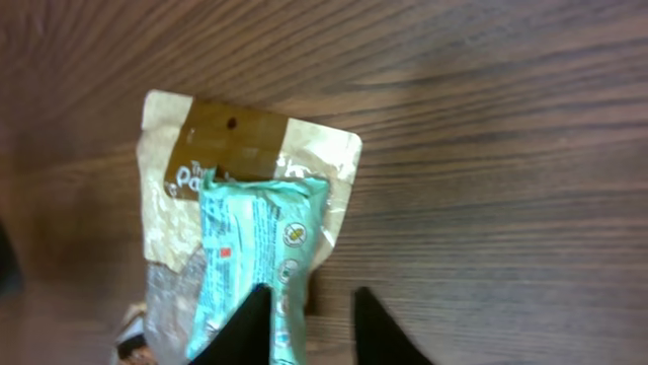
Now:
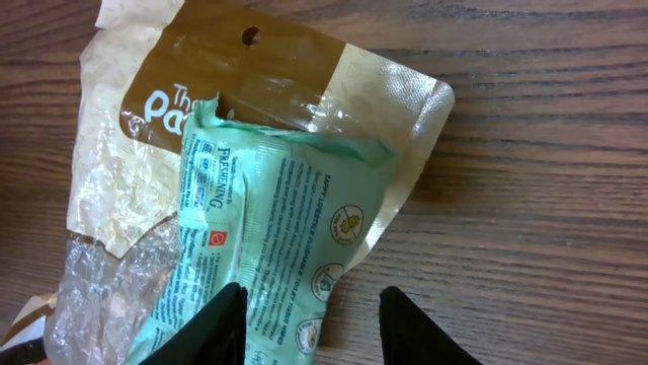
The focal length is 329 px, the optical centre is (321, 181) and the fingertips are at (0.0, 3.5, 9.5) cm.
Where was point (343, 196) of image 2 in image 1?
[289, 218]
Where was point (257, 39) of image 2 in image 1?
[236, 124]
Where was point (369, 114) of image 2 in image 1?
[309, 160]
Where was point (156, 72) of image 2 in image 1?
[180, 155]
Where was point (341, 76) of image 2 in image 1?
[289, 140]
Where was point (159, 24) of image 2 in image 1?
[177, 124]
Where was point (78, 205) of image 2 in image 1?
[149, 243]
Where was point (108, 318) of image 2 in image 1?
[178, 312]
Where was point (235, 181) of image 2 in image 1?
[230, 218]
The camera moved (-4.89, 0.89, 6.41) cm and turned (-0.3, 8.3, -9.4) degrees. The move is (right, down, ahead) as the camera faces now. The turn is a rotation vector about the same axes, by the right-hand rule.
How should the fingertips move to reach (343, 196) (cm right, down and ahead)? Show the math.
In image 1: (289, 218)
Lens distortion: small
Without the rotation = (289, 218) rotated by (0.3, -8.3, 9.4) degrees = (234, 207)
Disparity in x = 234 - 343 = -109 px
Pixels from centre = 234 - 321 = -87 px
Depth = (focal length * move right - pixels from centre * move ahead) / disparity = (329 * (-4.89) - (-87) * 6.41) / (-109) = (-1608.81 - (-557.67)) / (-109) = -1051.14 / (-109) = 9.6 cm
Right of the camera = (x - centre x) * depth / focal length = (343 - 321) * 9.6 / 329 = 0.6 cm
Down from the camera = (y - centre y) * depth / focal length = (196 - 181) * 9.6 / 329 = 0.4 cm
From the fingertips = (right, down, depth) - fingertips = (0.6, 0.4, 9.6) - (0.0, 3.5, 9.5) = (0.6, -3.1, 0.1) cm
Is that point where the fingertips would close? no
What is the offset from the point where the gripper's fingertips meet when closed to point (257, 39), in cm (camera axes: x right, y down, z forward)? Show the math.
In image 1: (236, 124)
Lens distortion: small
Without the rotation = (236, 124) rotated by (0.3, -8.3, 9.4) degrees = (194, 102)
Disparity in x = 194 - 257 = -63 px
Pixels from centre = 194 - 321 = -127 px
Depth = (focal length * move right - pixels from centre * move ahead) / disparity = (329 * (-4.89) - (-127) * 6.41) / (-63) = (-1608.81 - (-814.07)) / (-63) = -794.74 / (-63) = 12.6 cm
Right of the camera = (x - centre x) * depth / focal length = (257 - 321) * 12.6 / 329 = -2.5 cm
Down from the camera = (y - centre y) * depth / focal length = (39 - 181) * 12.6 / 329 = -5.4 cm
From the fingertips = (right, down, depth) - fingertips = (-2.5, -5.4, 12.6) - (0.0, 3.5, 9.5) = (-2.5, -8.9, 3.1) cm
Is that point where the fingertips would close? no
